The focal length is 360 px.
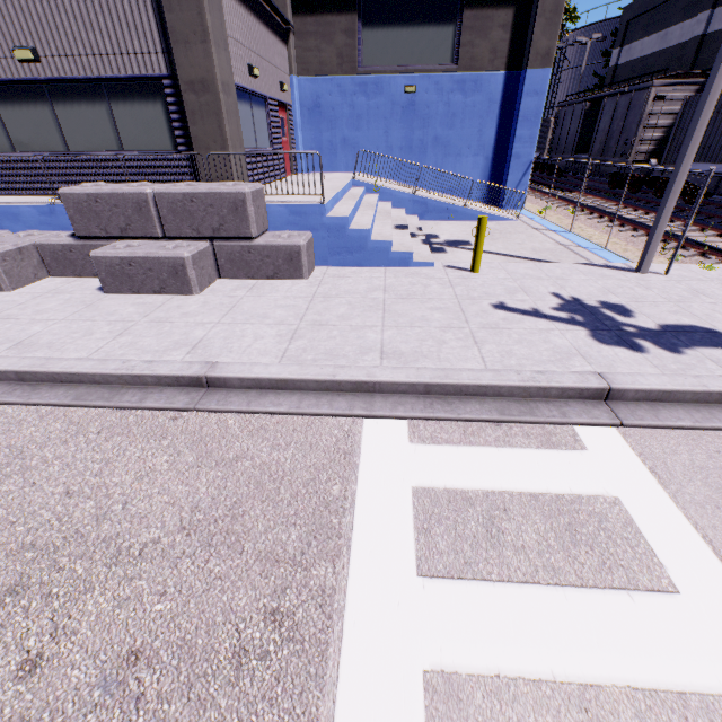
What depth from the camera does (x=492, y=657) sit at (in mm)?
2287

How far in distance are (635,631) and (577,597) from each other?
0.35 metres

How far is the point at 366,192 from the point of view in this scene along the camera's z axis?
13742 mm

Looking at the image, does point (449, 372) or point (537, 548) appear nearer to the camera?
point (537, 548)

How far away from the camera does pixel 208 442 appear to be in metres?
3.97

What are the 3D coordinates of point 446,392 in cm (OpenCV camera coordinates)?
(106, 39, 450)

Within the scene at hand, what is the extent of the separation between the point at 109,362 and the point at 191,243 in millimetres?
3468

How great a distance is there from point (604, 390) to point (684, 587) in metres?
2.21

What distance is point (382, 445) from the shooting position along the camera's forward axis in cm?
391

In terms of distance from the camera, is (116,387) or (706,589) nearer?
(706,589)

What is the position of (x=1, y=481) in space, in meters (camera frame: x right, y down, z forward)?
(-3.53, 1.18, 3.54)

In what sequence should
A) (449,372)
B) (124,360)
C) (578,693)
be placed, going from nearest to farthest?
(578,693) → (449,372) → (124,360)

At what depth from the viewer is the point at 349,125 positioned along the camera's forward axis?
15.6 m

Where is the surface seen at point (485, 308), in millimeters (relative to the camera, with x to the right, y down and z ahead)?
(2214, -931, 6410)

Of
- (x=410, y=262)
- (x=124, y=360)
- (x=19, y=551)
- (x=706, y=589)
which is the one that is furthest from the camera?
(x=410, y=262)

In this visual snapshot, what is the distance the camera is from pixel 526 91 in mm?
14227

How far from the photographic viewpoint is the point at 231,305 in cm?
668

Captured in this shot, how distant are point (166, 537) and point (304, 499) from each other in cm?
116

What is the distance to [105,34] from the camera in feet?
26.5

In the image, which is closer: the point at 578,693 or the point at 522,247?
the point at 578,693

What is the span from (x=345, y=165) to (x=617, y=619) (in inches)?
698

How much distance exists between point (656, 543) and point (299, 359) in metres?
4.11

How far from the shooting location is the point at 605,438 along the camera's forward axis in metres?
3.96
